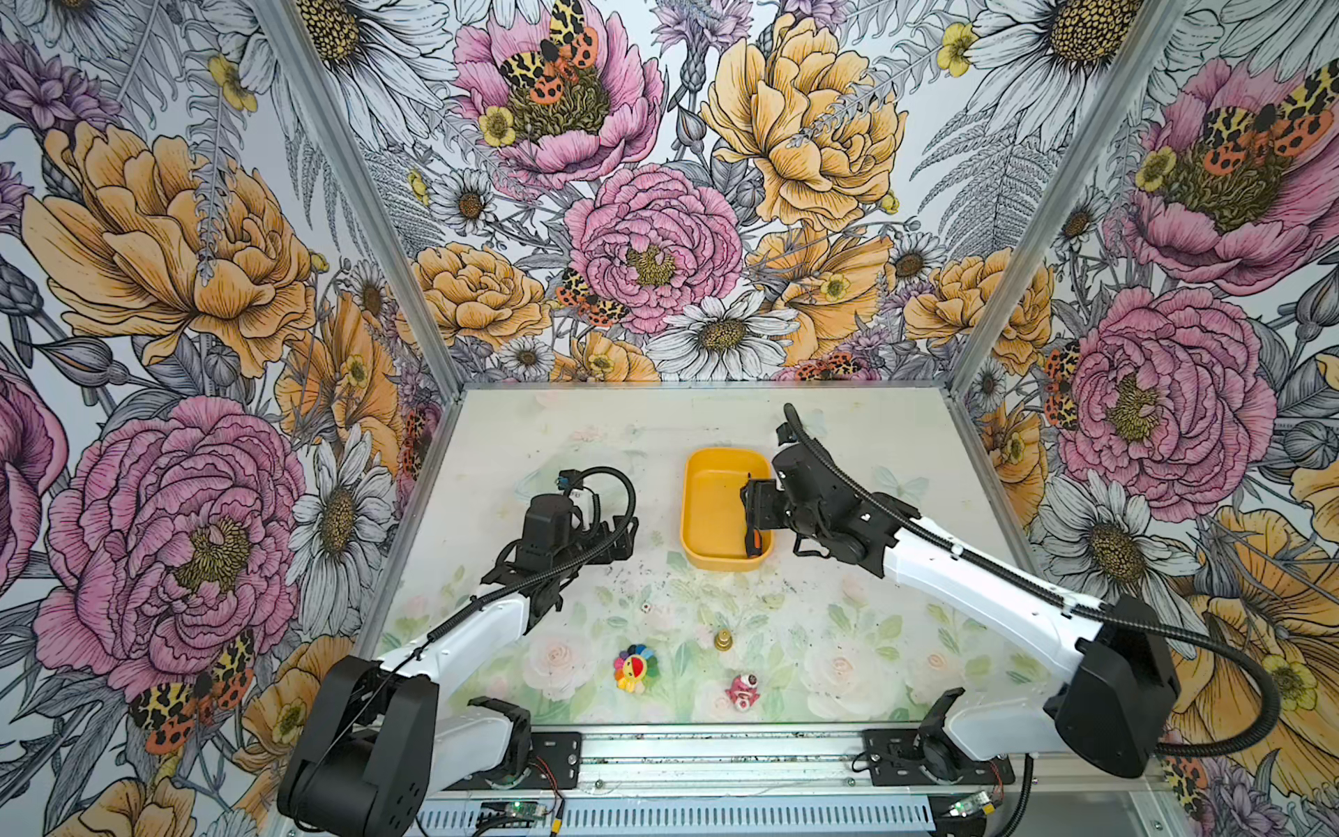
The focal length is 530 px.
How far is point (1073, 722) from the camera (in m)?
0.448
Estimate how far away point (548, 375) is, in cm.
127.3
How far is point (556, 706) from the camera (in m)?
0.805
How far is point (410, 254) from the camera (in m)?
1.016
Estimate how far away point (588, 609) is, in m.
0.899
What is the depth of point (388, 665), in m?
0.457
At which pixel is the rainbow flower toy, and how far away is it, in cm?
(636, 667), 82.5 cm
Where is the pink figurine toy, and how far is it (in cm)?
(743, 694), 77.4 cm
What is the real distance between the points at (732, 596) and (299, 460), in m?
0.706
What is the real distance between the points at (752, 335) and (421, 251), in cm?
68.6
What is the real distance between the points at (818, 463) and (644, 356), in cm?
74.4
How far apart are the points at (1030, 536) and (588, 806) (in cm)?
91.7
